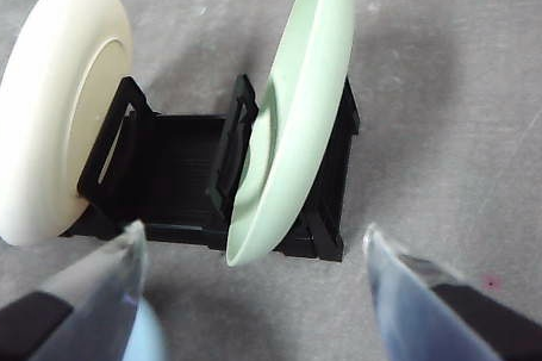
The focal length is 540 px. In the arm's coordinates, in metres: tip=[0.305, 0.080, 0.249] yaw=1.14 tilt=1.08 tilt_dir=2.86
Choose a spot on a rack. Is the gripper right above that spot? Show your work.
Rack: at (176, 163)
Where the gripper would land: below the image
Gap right in the image ≈ -0.131 m
Gap up in the image ≈ 0.207 m
Image right, in the arm's axes = (cos(yaw), sin(yaw)) = (cos(1.14), sin(1.14)) = (0.418, 0.909)
Image up, in the arm's axes = (-sin(yaw), cos(yaw)) = (-0.909, 0.418)
Move = gap right × image right + gap up × image up = -0.131 × (0.418, 0.909) + 0.207 × (-0.909, 0.418) = (-0.243, -0.033) m
Target = tip + move = (0.305, 0.080) + (-0.243, -0.033) = (0.062, 0.047) m
Distance to move = √((-0.243)² + (-0.033)²) = 0.245 m
Lined up (within 0.02 m)? 0.245 ≥ 0.02, so no
